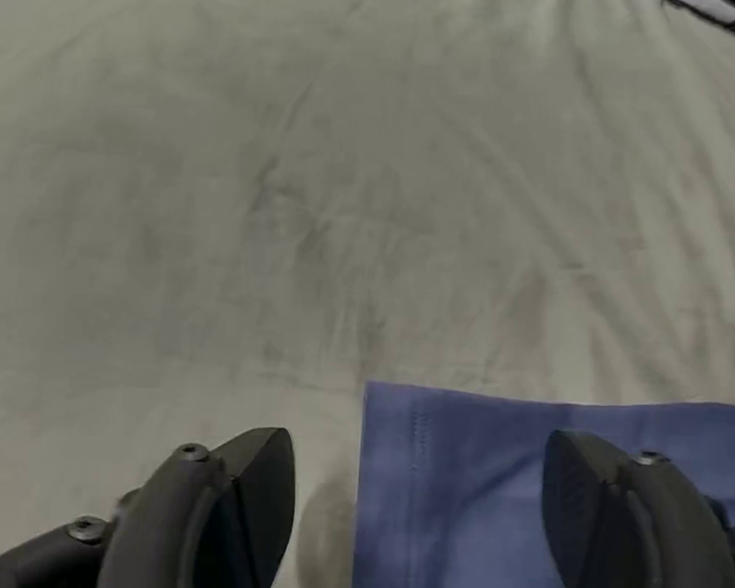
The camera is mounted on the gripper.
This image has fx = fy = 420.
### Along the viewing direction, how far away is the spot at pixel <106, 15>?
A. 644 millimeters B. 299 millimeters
B

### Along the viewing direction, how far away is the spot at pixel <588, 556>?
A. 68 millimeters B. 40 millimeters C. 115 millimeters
A

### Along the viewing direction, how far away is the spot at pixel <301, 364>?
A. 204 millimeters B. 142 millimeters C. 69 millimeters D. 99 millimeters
B

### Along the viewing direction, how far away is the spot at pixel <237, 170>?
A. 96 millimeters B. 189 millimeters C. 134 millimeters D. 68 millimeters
B

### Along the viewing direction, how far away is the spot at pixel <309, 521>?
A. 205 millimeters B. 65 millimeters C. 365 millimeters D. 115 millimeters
D

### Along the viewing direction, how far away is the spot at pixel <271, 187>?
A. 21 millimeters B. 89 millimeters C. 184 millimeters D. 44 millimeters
C

